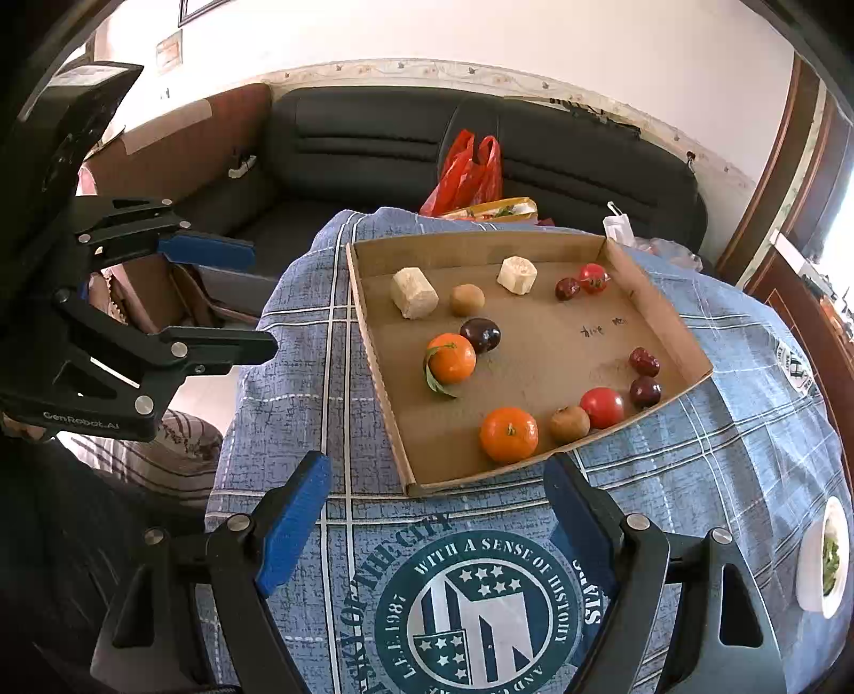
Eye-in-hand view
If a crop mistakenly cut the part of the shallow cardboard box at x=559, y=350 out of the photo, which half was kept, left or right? left
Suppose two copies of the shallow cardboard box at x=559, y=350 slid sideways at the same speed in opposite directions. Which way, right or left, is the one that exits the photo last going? left
